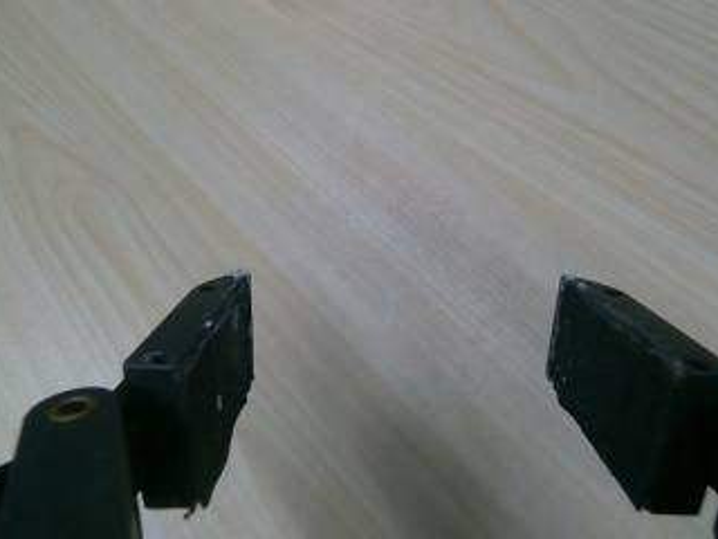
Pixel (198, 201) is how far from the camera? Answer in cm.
It's roughly 17.3 cm from the lens.
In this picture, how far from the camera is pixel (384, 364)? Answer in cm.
Close to 14.4 cm.
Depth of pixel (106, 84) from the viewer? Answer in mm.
It's about 201 mm away.
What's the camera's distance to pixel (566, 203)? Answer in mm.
Maybe 164 mm.
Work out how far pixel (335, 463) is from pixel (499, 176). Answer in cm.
It comes to 10.8 cm.
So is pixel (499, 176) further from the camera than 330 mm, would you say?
No
